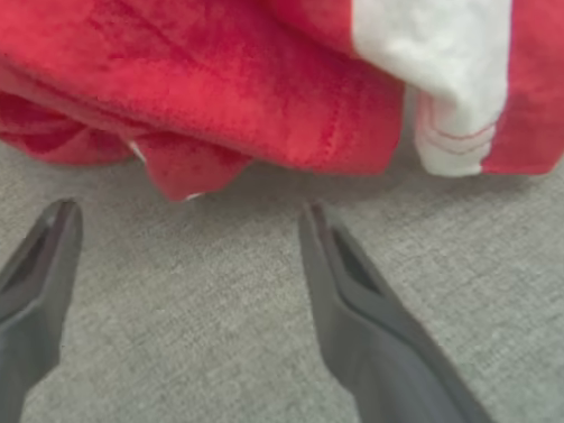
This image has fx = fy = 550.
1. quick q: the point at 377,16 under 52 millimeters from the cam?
No.
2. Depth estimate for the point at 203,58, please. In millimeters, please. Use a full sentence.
The point at 203,58 lies at roughly 117 millimeters from the camera.
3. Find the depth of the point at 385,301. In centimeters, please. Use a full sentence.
The distance between the lens and the point at 385,301 is 8.7 centimeters.
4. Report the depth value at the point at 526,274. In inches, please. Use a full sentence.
In this image, the depth of the point at 526,274 is roughly 5.5 inches.
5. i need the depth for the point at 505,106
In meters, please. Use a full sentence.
Measured from the camera, the point at 505,106 is 0.138 meters away.
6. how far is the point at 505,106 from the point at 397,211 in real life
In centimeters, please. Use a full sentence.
The distance of the point at 397,211 from the point at 505,106 is about 3.5 centimeters.
